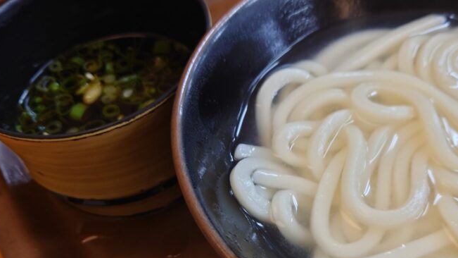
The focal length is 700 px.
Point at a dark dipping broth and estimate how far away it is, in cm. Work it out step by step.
Location: (100, 84)
Edges: (12, 126), (188, 49)
Apparent size = sqrt((188 - 12)^2 + (126 - 49)^2) = 192 px
Physical size ≈ 8.0 cm
Distance = focal length * physical size / apparent size = 700 * 8.0 / 192 = 29.2 cm
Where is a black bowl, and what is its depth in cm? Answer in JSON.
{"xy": [52, 32], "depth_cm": 29.9}
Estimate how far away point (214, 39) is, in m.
0.25
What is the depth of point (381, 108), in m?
0.27
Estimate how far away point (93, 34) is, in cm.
31.3
